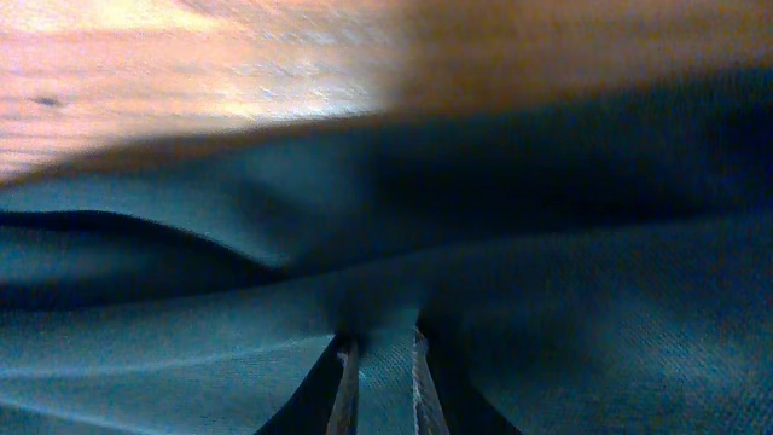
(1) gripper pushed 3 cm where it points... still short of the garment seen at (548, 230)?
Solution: nope
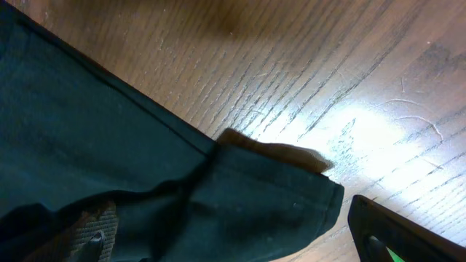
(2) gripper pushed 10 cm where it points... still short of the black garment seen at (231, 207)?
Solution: nope
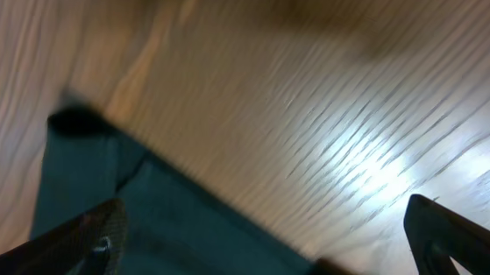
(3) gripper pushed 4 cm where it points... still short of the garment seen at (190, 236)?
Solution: yep
